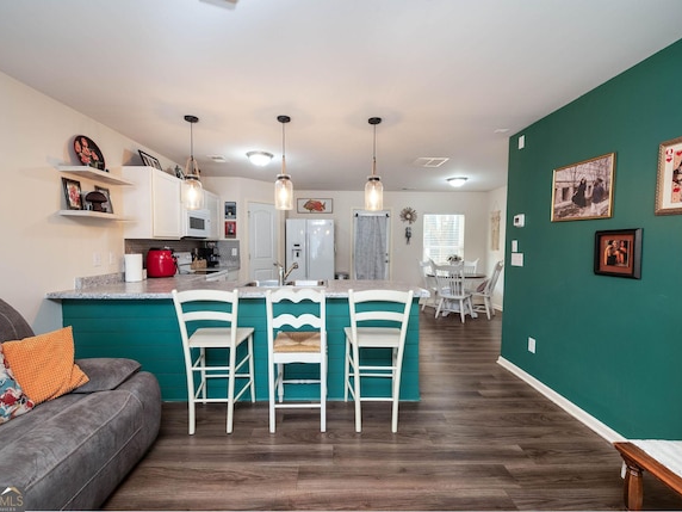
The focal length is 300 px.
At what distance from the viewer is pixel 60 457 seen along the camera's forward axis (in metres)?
1.12

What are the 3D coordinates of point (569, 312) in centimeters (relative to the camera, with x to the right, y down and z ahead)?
(179, 44, 239)

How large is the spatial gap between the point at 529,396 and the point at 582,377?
45cm

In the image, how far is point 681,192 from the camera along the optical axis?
1659 millimetres

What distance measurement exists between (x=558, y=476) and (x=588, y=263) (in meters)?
1.43

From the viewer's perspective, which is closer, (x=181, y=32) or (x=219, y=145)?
(x=181, y=32)

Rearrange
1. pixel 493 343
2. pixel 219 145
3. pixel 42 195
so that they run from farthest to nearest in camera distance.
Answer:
pixel 493 343 > pixel 219 145 > pixel 42 195

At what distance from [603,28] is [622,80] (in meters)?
0.63

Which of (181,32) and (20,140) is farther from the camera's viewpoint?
(20,140)

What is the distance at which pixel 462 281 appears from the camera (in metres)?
4.93

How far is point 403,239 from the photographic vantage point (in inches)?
249

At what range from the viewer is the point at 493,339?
4.07m

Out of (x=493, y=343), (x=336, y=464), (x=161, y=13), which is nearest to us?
(x=161, y=13)

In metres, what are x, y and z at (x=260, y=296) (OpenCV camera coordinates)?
(-0.62, 0.31, 2.24)

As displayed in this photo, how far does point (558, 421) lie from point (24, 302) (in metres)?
3.89

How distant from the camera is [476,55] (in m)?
1.73

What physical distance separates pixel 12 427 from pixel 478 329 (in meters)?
4.80

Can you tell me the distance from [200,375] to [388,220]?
4726mm

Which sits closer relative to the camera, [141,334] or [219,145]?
[141,334]

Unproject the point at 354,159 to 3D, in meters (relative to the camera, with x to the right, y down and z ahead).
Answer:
(0.17, -1.25, 3.84)

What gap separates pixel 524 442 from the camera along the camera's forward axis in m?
1.95

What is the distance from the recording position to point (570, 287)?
2386mm

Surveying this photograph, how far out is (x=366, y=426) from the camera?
207cm
